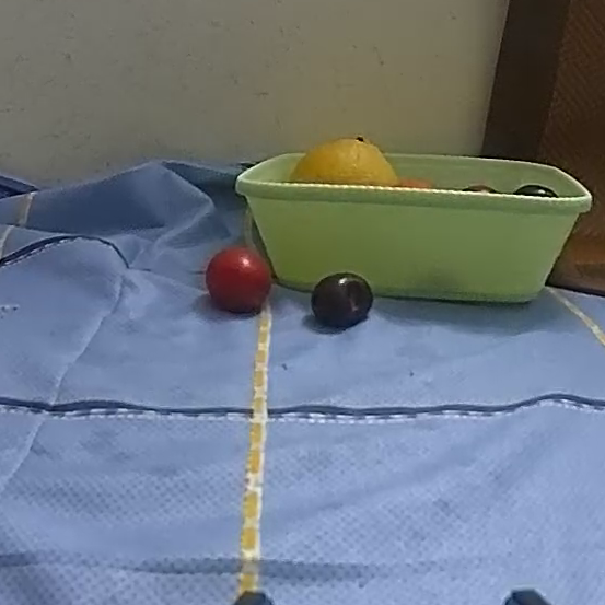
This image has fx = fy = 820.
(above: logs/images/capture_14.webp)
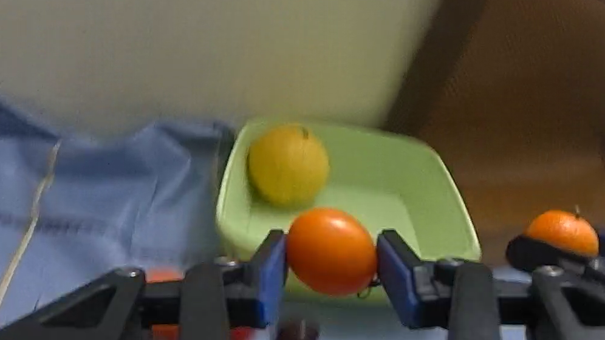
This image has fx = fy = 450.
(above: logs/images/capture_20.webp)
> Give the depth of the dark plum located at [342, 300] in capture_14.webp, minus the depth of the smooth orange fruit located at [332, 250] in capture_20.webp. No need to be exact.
198 millimeters
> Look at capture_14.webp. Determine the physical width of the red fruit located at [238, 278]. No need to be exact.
about 29 millimeters
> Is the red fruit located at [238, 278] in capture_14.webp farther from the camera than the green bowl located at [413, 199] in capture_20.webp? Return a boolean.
false
